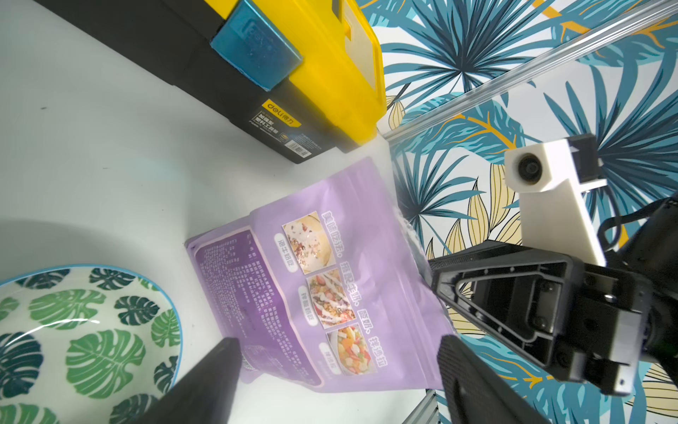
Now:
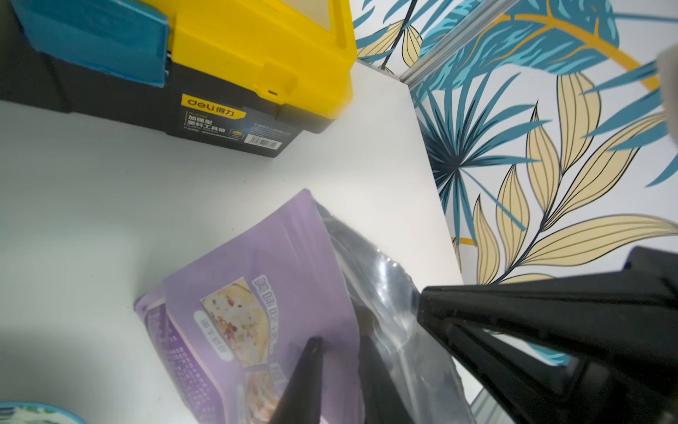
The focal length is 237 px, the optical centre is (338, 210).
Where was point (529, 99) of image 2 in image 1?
[472, 174]
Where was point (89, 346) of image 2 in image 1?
[152, 264]
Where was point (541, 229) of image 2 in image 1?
hidden
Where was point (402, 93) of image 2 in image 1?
[384, 147]
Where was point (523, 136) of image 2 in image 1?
[467, 199]
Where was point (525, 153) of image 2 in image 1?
[467, 212]
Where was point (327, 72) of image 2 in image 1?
[369, 115]
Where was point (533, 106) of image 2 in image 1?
[474, 180]
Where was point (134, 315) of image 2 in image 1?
[185, 252]
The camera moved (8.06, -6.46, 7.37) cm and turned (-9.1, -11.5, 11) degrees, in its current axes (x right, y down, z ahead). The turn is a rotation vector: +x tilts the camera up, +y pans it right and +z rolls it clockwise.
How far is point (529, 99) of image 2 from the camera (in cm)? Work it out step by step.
In image 1: (472, 174)
Lens distortion: small
With the camera's turn undone = (472, 174) rotated by (9.1, 11.5, -11) degrees = (537, 90)
Shift in y = 90 - 99 = -9 px, too small to triangulate
Estimated depth: about 49.1 cm
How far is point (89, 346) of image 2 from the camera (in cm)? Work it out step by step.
In image 1: (152, 264)
Lens distortion: small, but non-square pixels can throw off triangulation
Estimated depth: about 19.1 cm
